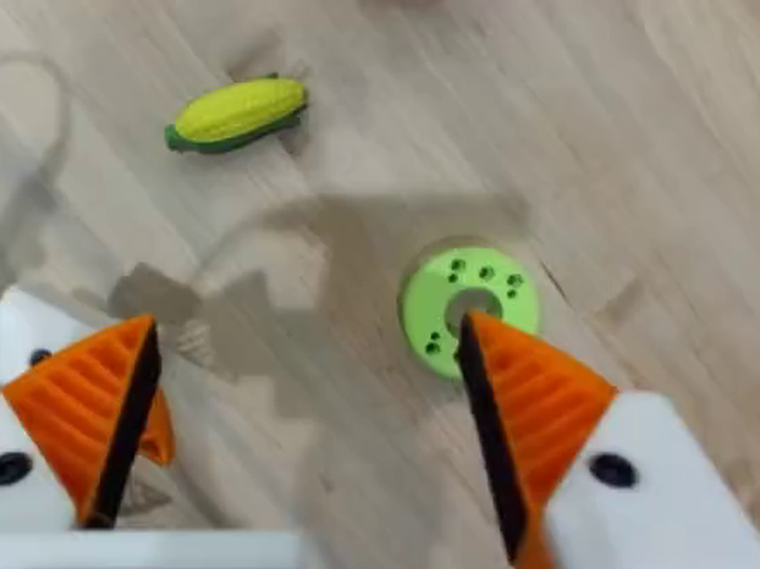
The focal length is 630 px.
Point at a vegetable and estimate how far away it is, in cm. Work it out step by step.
Pixel: (236, 114)
Edge pixels: (164, 139), (307, 92)
Apparent size = sqrt((307 - 164)^2 + (139 - 92)^2) = 151 px
Actual size: about 9.5 cm
Distance = focal length * actual size / apparent size = 630 * 9.5 / 151 = 39.6 cm
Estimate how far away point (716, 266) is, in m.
0.425
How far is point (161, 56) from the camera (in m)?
0.417
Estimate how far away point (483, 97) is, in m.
0.415
